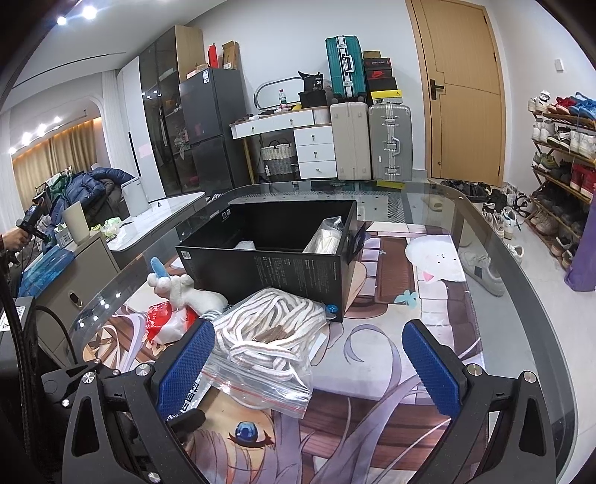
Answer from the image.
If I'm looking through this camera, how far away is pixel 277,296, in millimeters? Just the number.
185
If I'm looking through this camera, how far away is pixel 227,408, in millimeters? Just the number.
140
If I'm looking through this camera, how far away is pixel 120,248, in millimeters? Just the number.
693
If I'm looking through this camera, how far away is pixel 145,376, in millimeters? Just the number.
60
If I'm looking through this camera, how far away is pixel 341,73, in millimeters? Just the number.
1375
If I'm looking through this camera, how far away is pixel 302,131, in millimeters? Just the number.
1760
